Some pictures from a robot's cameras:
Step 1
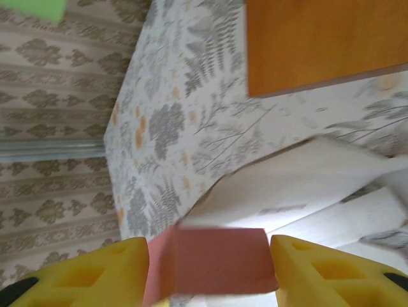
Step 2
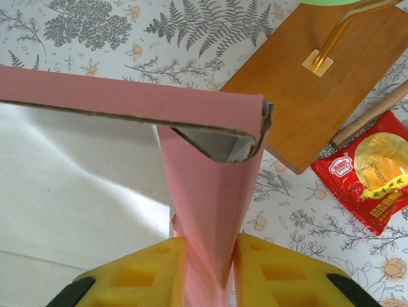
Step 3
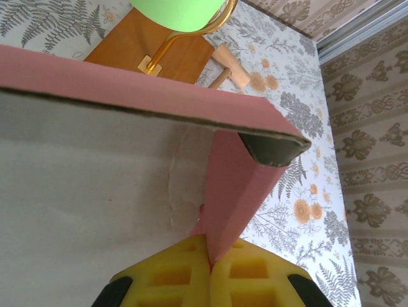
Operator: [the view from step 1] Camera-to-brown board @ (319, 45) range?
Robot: 16.2 centimeters
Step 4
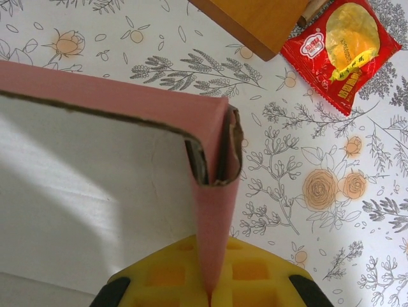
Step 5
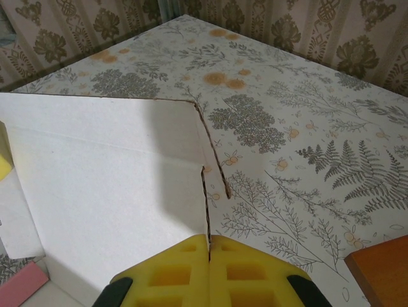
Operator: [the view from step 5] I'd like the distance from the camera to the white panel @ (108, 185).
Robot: 13.5 centimeters
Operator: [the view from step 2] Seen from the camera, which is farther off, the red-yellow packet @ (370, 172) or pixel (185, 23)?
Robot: pixel (185, 23)
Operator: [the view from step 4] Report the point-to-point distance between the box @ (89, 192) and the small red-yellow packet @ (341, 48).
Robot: 23.5 centimeters
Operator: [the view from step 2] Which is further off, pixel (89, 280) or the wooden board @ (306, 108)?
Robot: the wooden board @ (306, 108)
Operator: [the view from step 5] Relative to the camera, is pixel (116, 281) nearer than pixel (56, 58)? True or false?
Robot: true
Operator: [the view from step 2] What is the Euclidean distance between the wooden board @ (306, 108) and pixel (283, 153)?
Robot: 5.3 centimeters
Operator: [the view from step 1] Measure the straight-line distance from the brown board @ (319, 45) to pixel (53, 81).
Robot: 55.1 centimeters
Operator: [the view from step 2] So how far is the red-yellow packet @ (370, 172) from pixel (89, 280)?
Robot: 25.6 centimeters
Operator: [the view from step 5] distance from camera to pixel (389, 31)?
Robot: 35.6 centimeters
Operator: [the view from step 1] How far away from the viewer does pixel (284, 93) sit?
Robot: 20.3 centimeters
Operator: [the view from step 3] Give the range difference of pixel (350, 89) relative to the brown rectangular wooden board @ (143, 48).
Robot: 26.1 centimeters
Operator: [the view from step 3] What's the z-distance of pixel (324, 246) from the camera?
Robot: 43.6 centimeters
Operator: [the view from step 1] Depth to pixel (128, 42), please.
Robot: 49.4 centimeters
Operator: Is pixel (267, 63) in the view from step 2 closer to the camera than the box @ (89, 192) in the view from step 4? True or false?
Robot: false
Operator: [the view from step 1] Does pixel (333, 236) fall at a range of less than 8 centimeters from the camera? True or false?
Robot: false
